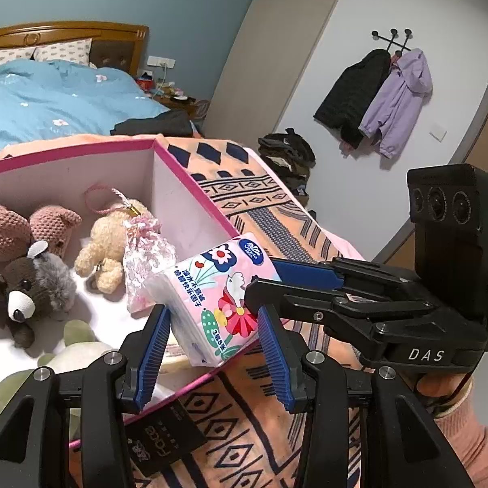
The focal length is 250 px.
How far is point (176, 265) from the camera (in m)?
0.117
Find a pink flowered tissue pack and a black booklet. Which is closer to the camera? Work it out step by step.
Pink flowered tissue pack: pixel (218, 298), depth ≈ 12.0 cm
Black booklet: pixel (161, 443), depth ≈ 14.7 cm
Depths: 12.0 < 14.7
Closer: pink flowered tissue pack
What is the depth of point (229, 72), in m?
1.892
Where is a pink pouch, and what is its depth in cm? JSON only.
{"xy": [145, 261], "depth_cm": 23.5}
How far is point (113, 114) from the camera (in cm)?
83.6
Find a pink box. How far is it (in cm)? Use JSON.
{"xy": [32, 169], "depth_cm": 18.9}
